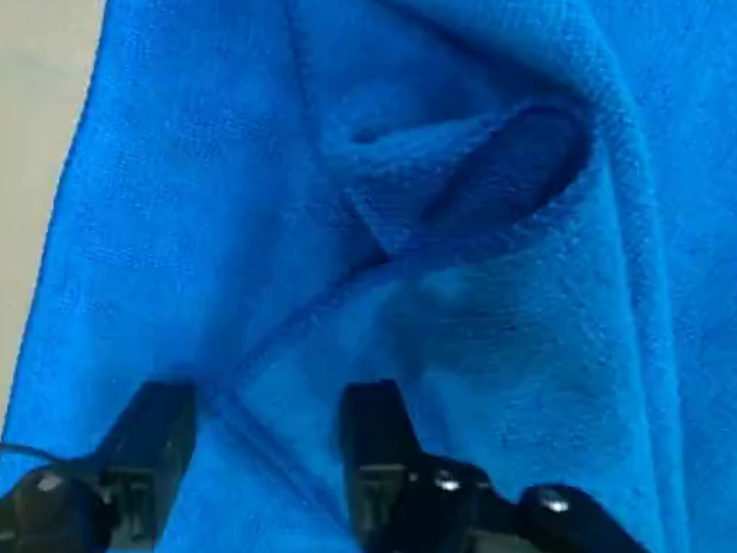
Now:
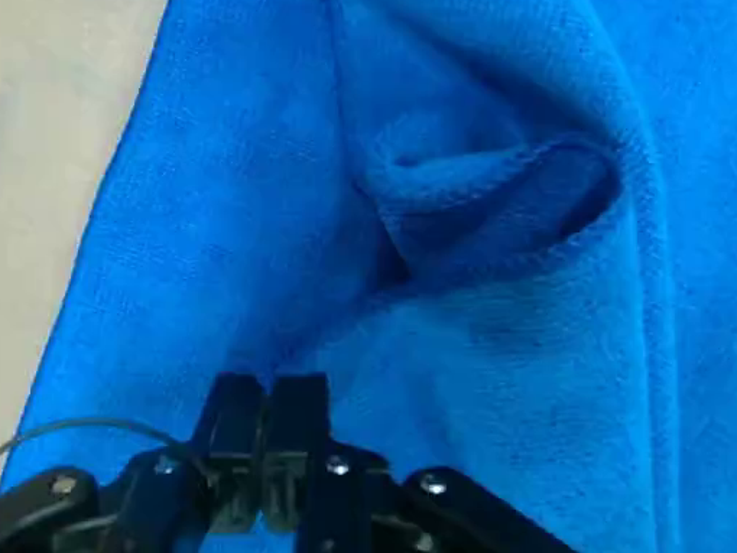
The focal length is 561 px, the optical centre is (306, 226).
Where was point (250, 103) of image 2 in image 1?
[205, 84]
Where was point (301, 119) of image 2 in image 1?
[260, 97]
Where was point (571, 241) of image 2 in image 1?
[538, 215]
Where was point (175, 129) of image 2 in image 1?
[130, 116]
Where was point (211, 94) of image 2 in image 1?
[164, 77]
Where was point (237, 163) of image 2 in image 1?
[197, 148]
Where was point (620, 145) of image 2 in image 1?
[592, 104]
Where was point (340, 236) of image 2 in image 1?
[310, 217]
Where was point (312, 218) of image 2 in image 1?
[280, 201]
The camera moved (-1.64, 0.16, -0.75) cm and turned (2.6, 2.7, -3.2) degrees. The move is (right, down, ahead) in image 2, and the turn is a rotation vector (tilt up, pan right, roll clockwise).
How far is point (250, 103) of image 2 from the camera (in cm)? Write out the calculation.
Same point in image 1: (205, 84)
Lens distortion: small
With the camera's turn undone = (205, 84) rotated by (-2.6, -2.7, 3.2) degrees = (186, 103)
Disparity in x = 186 - 250 = -64 px
Pixels from centre = 186 - 306 = -120 px
Depth = (focal length * move right - pixels from centre * move ahead) / disparity = (561 * (-1.64) - (-120) * (-0.75)) / (-64) = (-920.04 - 90) / (-64) = -1010.04 / (-64) = 15.8 cm
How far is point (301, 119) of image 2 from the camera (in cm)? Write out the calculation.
Same point in image 1: (260, 97)
Lens distortion: small
With the camera's turn undone = (260, 97) rotated by (-2.6, -2.7, 3.2) degrees = (240, 120)
Disparity in x = 240 - 301 = -61 px
Pixels from centre = 240 - 306 = -66 px
Depth = (focal length * move right - pixels from centre * move ahead) / disparity = (561 * (-1.64) - (-66) * (-0.75)) / (-61) = (-920.04 - 49.5) / (-61) = -969.54 / (-61) = 15.9 cm
